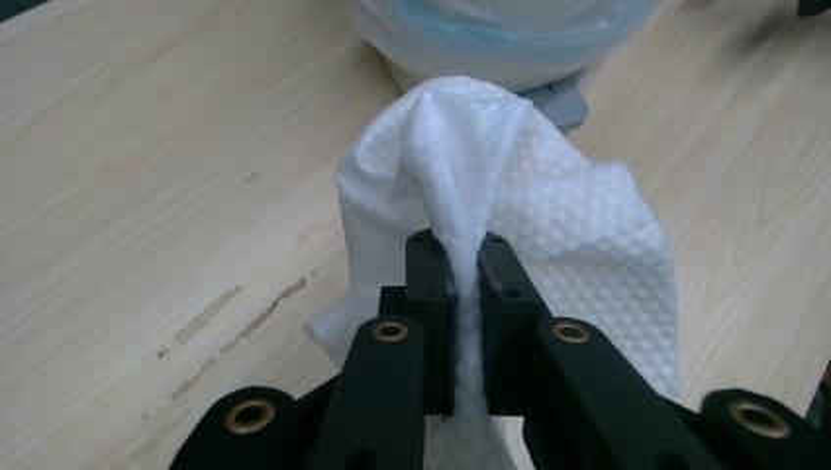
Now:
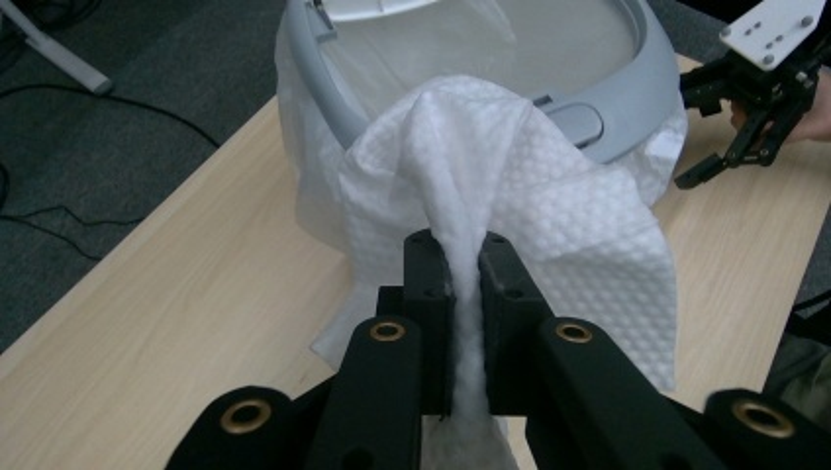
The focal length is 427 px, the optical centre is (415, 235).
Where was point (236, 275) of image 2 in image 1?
[189, 57]
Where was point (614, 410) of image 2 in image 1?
on the gripper
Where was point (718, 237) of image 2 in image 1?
[809, 111]
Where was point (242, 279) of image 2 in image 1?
[195, 62]
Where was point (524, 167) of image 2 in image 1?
moved
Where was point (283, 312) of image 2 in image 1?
[241, 103]
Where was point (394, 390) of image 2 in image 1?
on the gripper
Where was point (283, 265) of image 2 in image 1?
[252, 55]
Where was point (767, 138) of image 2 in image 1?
out of view
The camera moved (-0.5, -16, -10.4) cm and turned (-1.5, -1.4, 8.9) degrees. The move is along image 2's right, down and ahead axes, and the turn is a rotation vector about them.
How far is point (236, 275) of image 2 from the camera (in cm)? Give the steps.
Same point in image 1: (189, 57)
Lens distortion: small
With the camera's turn undone = (189, 57) rotated by (1.5, 1.4, -8.9) degrees = (174, 83)
Shift in y = 83 − 275 = -192 px
Pixels from centre = 83 − 235 = -152 px
Depth = (focal length × move down − pixels from centre × move ahead) / shift = (427 × (-16) − (-152) × (-10.4)) / (-192) = (-6832 − 1580.8) / (-192) = -8412.8 / (-192) = 43.8 cm
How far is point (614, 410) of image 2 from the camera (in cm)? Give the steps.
Same point in image 1: it moves with the camera, so can't triangulate
Depth ≈ 5.3 cm
